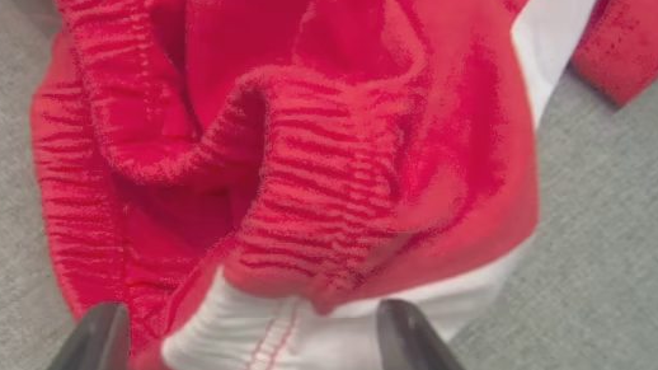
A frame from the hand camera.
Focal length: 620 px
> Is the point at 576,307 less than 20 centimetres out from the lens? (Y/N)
Y
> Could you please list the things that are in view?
A red and white garment with gathered elastic lies on a grey surface, with two dark gripper fingertips at the bottom edge.
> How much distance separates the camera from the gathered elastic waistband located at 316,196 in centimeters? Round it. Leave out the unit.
10
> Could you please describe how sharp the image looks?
Somewhat soft and blurry
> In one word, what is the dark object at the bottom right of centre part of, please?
Gripper
